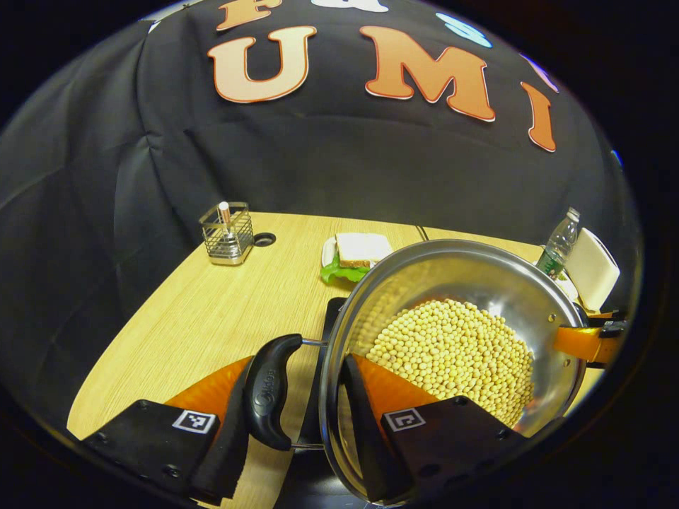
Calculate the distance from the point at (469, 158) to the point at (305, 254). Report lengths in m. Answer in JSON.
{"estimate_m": 0.521}

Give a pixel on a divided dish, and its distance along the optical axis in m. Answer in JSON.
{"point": null, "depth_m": null}

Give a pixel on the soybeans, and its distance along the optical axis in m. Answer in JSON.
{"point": [451, 350], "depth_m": 0.182}

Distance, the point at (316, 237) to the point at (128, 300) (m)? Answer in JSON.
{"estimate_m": 0.645}

